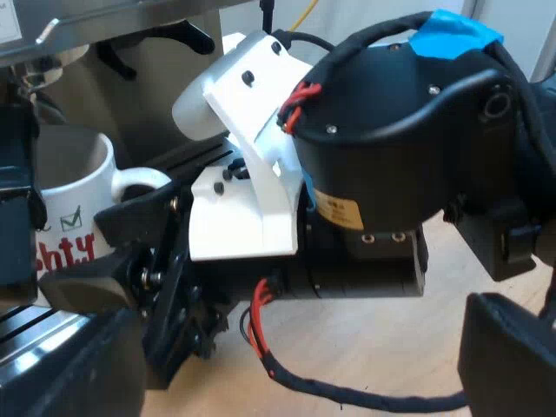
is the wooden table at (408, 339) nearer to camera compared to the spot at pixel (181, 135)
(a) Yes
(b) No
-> a
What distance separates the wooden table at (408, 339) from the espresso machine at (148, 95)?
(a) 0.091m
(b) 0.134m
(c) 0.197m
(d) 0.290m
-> d
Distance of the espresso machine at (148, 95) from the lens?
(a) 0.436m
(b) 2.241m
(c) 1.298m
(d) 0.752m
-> a
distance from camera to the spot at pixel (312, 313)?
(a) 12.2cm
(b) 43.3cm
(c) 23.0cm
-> b
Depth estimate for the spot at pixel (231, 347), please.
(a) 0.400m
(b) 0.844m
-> a
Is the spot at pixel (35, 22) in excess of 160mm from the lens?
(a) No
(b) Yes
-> b
